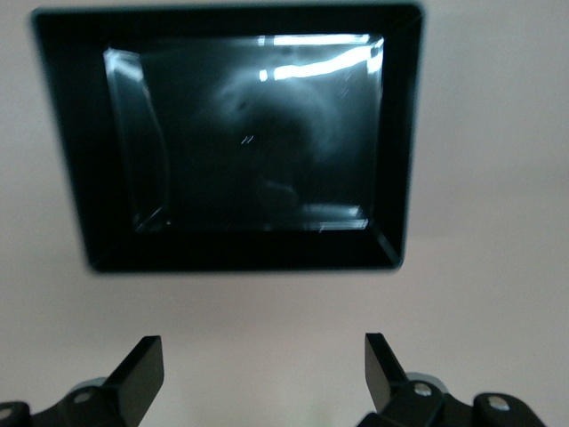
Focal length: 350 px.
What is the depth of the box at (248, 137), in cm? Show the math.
True span ~ 33.4 cm
Opposite edges: (60, 140), (412, 135)
Span in pixels = sqrt((412 - 60)**2 + (140 - 135)**2) = 352 px
Distance from the camera = focal length * true span / span in pixels = 350 * 33.4 / 352 = 33.2 cm
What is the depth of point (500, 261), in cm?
44.3
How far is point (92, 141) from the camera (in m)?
0.360
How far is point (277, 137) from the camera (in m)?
0.400
